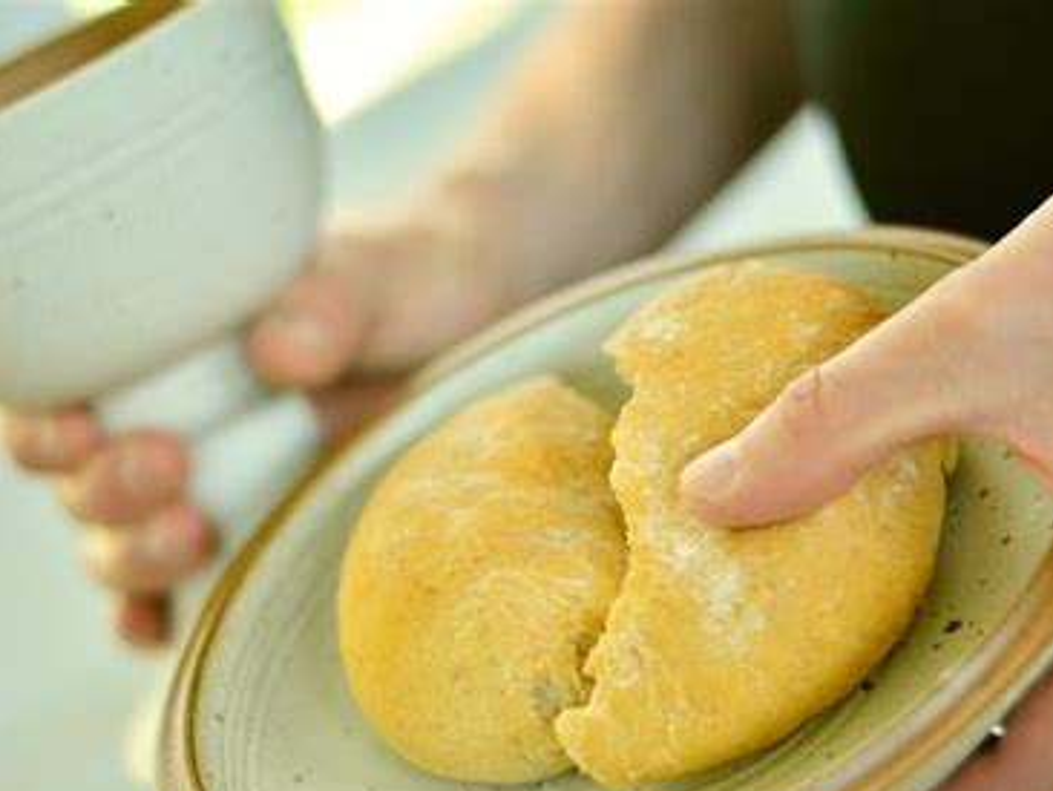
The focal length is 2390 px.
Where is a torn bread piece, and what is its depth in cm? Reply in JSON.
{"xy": [746, 588], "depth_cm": 46.5}
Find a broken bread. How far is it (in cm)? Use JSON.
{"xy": [617, 570], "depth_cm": 49.9}
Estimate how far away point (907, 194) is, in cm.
67.2
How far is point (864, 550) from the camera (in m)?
0.464
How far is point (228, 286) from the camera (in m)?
0.587
